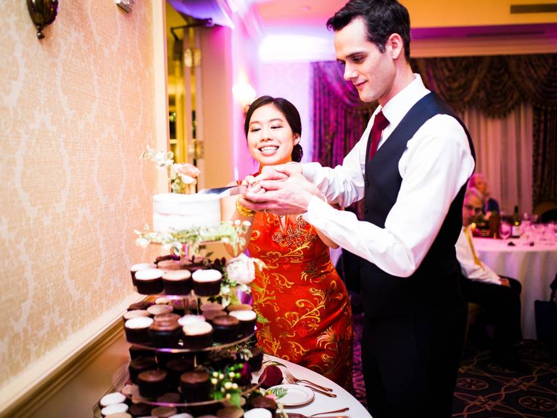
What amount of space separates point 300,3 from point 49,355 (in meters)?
5.81

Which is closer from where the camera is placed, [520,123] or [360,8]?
[360,8]

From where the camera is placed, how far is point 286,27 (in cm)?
705

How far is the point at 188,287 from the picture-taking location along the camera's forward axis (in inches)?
45.2

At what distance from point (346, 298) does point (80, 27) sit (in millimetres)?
1517

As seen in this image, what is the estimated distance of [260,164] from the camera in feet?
7.69

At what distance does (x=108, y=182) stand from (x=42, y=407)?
75cm

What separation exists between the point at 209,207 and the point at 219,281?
183 millimetres

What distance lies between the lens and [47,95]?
129 centimetres

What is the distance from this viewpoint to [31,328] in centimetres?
122

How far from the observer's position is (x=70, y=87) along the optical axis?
55.6 inches

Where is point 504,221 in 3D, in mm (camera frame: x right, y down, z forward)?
(2640, 149, 5648)

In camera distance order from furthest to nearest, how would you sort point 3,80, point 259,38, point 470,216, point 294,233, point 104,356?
point 259,38 → point 470,216 → point 294,233 → point 104,356 → point 3,80

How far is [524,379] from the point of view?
3746 mm

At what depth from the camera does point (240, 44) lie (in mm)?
5557

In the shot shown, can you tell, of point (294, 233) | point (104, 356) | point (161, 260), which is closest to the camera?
point (161, 260)

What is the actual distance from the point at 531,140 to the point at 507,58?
1.39 m

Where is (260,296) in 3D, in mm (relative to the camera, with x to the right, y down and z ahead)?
(-83, 393, 2165)

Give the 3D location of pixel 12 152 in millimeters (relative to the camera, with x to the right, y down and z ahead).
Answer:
(-637, -135, 1139)

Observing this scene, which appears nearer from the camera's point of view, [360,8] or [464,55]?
[360,8]

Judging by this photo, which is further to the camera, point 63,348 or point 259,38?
point 259,38

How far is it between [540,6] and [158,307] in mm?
7137

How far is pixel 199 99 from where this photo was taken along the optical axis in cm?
461
